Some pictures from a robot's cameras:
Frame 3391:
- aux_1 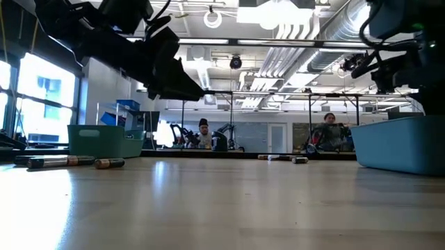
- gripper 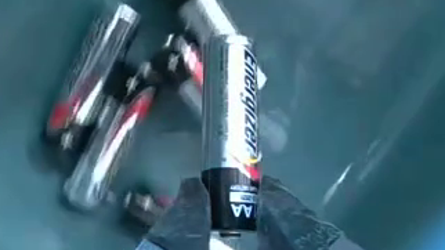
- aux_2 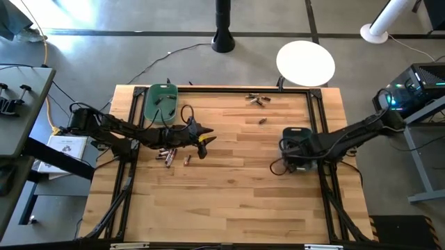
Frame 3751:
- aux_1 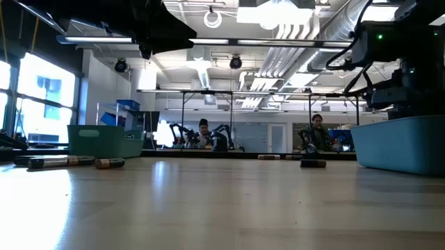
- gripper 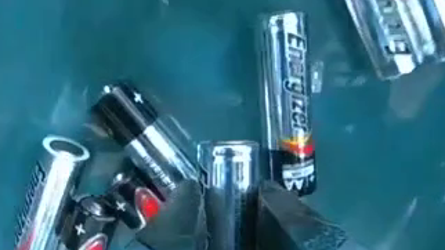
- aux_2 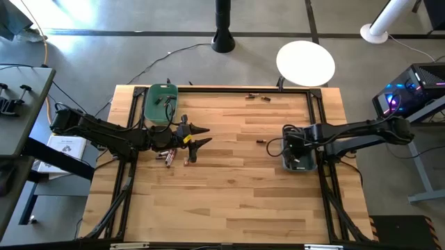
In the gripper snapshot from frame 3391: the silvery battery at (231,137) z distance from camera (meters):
0.107
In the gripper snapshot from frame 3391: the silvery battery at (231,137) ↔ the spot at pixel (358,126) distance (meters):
0.078
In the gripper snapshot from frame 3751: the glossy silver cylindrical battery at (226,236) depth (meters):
0.096
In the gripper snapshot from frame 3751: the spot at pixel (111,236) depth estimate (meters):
0.132
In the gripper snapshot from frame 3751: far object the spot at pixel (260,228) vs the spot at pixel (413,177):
spot at pixel (413,177)
